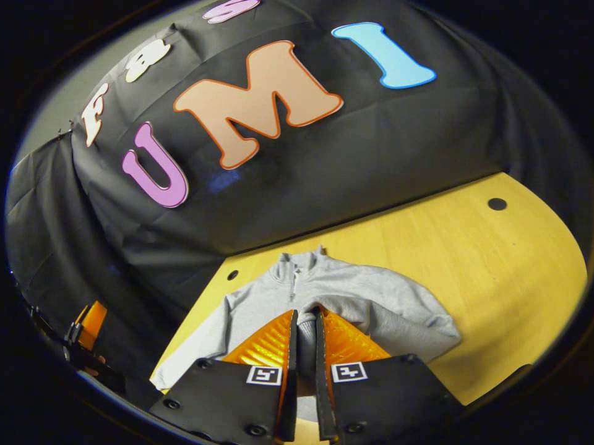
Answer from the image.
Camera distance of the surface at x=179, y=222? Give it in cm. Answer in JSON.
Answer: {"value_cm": 65.8}
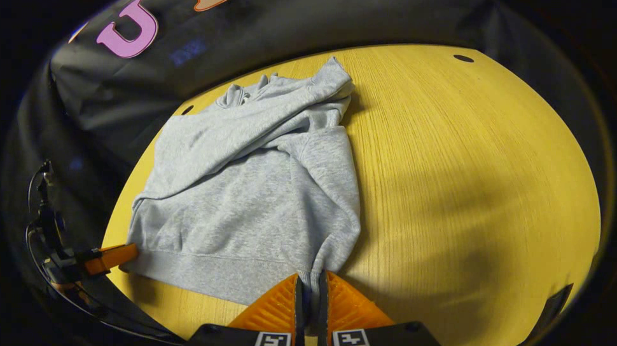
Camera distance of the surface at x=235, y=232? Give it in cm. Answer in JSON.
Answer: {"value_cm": 19.7}
